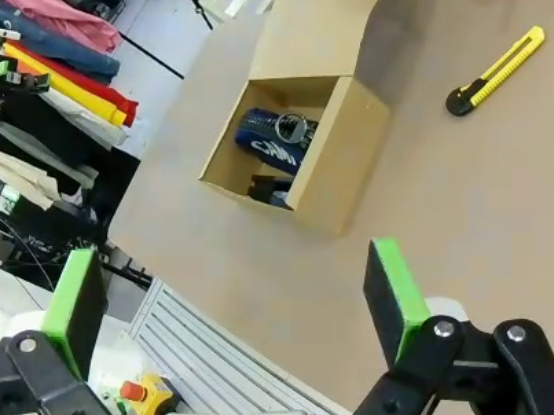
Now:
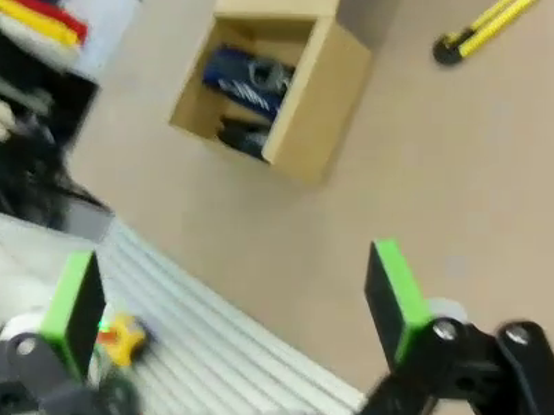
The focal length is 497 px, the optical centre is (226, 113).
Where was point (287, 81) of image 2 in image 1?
[311, 136]
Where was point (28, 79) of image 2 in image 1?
[75, 154]
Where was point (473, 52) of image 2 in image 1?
[483, 101]
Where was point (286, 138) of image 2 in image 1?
[308, 185]
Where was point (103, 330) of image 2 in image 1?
[131, 385]
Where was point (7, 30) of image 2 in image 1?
[57, 104]
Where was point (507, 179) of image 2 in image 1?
[516, 216]
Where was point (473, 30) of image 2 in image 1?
[483, 80]
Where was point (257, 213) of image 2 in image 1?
[283, 264]
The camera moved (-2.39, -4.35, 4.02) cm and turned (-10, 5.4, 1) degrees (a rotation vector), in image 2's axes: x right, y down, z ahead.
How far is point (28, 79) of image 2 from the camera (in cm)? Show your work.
Same point in image 1: (75, 154)
Lens distortion: too large to triangulate
Estimated depth ≈ 200.8 cm
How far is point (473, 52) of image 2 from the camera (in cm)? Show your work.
Same point in image 1: (483, 101)
Lens distortion: too large to triangulate
Estimated depth ≈ 48.8 cm
